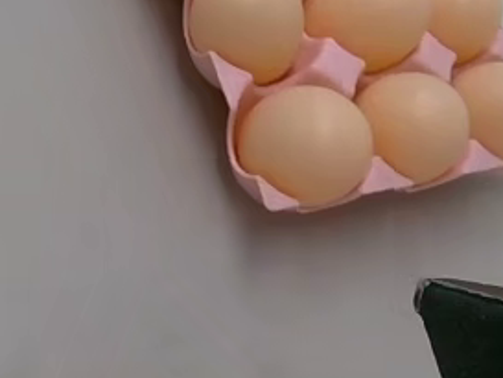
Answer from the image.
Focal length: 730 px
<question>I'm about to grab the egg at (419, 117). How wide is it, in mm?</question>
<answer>Probably around 33mm.</answer>
